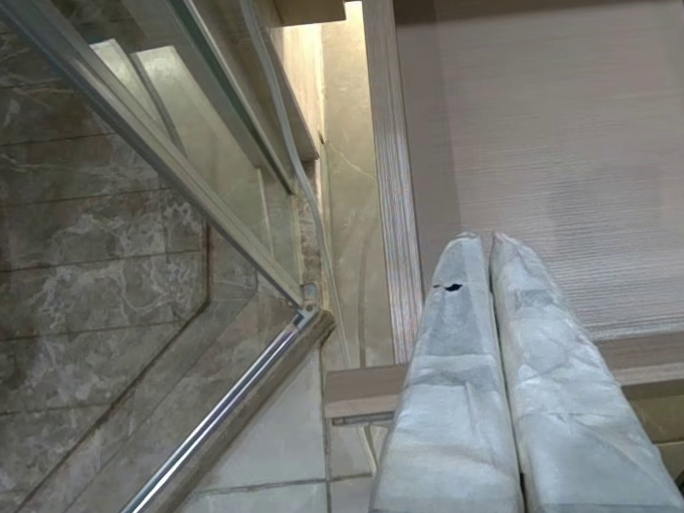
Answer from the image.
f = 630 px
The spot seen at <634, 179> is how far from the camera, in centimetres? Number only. 42.7
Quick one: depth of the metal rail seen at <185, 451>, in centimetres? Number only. 60.8
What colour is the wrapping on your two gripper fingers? Whitish grey
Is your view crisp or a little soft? A little soft
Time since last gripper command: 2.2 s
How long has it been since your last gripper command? 2.2 s
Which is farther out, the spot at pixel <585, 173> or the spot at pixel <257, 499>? spot at pixel <257, 499>
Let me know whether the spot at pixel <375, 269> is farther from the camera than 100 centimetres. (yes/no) No
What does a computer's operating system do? It manages the computer's hardware and lets other programs run on it.
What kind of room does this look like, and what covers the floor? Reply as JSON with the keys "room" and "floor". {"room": "bathroom", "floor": "tiles"}
